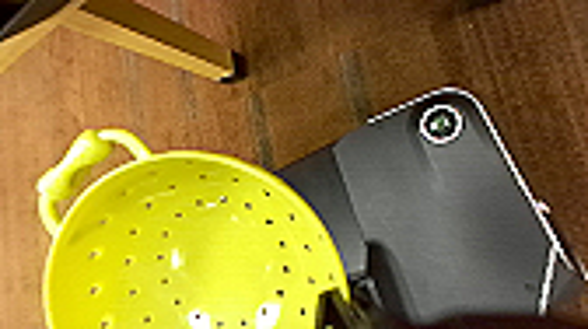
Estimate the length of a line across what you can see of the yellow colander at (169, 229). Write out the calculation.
True size ≈ 13.2 cm
Edges: (50, 229), (323, 229)
Size in the image = 323 − 50 = 273 px
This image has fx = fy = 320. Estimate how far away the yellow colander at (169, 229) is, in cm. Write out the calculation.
Depth = focal length × true size ÷ size in the image = 320 × 13.2 ÷ 273 = 15.5 cm
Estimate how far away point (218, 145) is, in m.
1.052
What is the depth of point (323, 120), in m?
0.853
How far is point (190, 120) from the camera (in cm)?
112.3
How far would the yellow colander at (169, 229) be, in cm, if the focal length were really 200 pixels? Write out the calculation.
Depth = focal length × true size ÷ size in the image = 200 × 13.2 ÷ 273 = 9.7 cm
